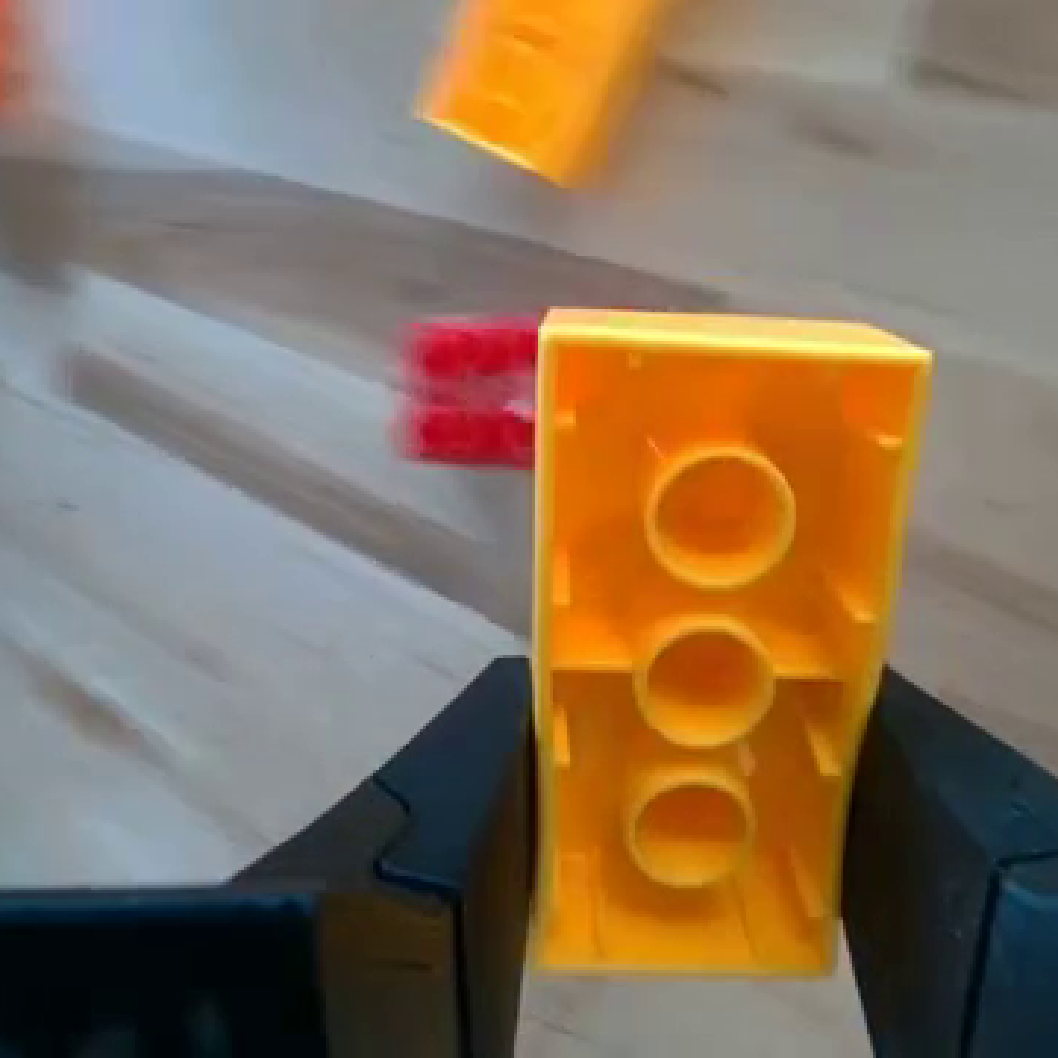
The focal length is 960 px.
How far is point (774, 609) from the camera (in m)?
0.087
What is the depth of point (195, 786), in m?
0.288
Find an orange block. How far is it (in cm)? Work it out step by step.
Location: (727, 424)
Edges: (537, 637), (883, 655)
Apparent size = √((883 − 537)² + (655 − 637)²) = 346 px
Actual size ≈ 3.1 cm
Depth = focal length × actual size / apparent size = 960 × 3.1 / 346 = 8.6 cm
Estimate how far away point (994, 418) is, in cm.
17.1
